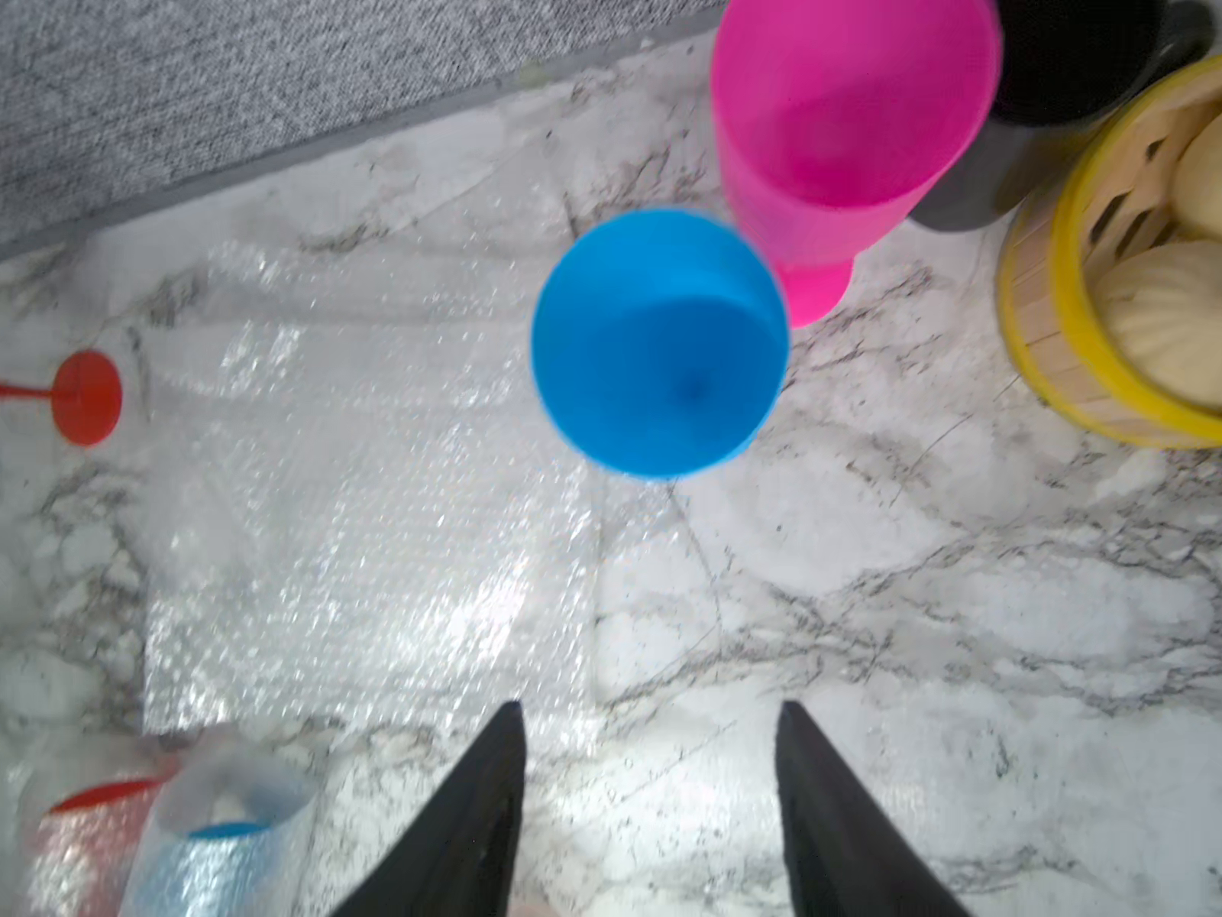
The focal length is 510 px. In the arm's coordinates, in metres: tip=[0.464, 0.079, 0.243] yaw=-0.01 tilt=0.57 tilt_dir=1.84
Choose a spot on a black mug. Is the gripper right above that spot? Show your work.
Black mug: pixel (1122, 33)
Going straight down, the gripper lands at: (720, 565)
Offset right in the picture ≈ 0.172 m
Offset up in the picture ≈ 0.220 m
Picture right, in the arm's axes = (cos(yaw), sin(yaw)) = (cos(-0.01), sin(-0.01)) = (1.000, -0.010)
Picture up, in the arm's axes = (-sin(yaw), cos(yaw)) = (0.010, 1.000)
Move = offset right × picture right + offset up × picture up = 0.172 × (1.000, -0.010) + 0.220 × (0.010, 1.000) = (0.174, 0.218) m
Target = tip + move = (0.464, 0.079) + (0.174, 0.218) = (0.638, 0.297) m
Length of the move = √(0.174² + 0.218²) = 0.279 m
Lined up (within 0.02 m)? 0.279 ≥ 0.02, so no
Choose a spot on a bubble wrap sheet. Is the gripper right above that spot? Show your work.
Bubble wrap sheet: pixel (368, 507)
Going straight down, the gripper lands at: (720, 565)
Offset right in the picture ≈ -0.251 m
Offset up in the picture ≈ 0.029 m
Picture right, in the arm's axes = (cos(yaw), sin(yaw)) = (cos(-0.01), sin(-0.01)) = (1.000, -0.010)
Picture up, in the arm's axes = (-sin(yaw), cos(yaw)) = (0.010, 1.000)
Move = offset right × picture right + offset up × picture up = -0.251 × (1.000, -0.010) + 0.029 × (0.010, 1.000) = (-0.251, 0.032) m
Target = tip + move = (0.464, 0.079) + (-0.251, 0.032) = (0.213, 0.111) m
Length of the move = √((-0.251)² + 0.032²) = 0.253 m
Lined up (within 0.02 m)? 0.253 ≥ 0.02, so no
